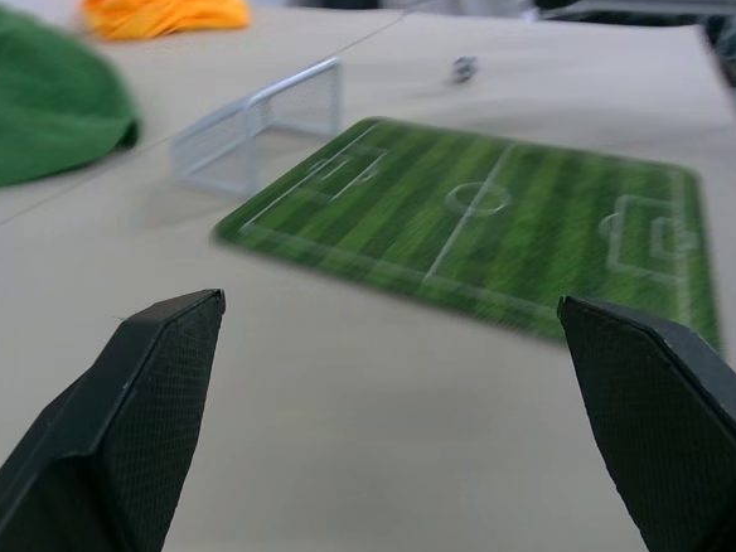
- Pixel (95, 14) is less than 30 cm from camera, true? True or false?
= False.
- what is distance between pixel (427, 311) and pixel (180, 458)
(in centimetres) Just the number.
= 14.3
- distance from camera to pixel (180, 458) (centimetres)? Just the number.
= 7.6
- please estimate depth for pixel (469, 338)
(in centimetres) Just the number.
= 19.6
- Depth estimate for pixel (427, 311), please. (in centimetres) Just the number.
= 20.8
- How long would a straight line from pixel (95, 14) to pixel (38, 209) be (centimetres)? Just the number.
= 52.1
